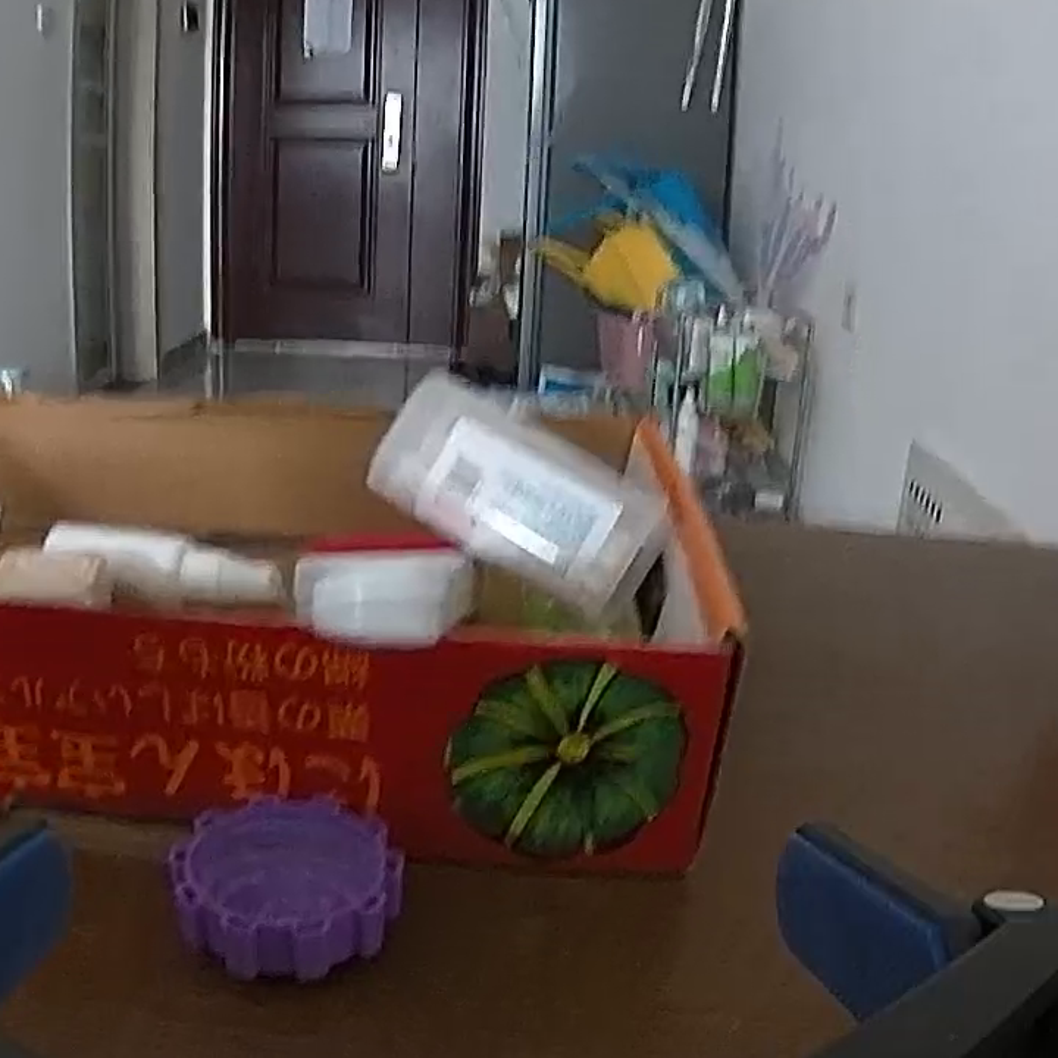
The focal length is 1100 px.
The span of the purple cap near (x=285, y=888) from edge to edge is 5.3 cm.
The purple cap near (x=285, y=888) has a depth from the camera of 24.0 cm.
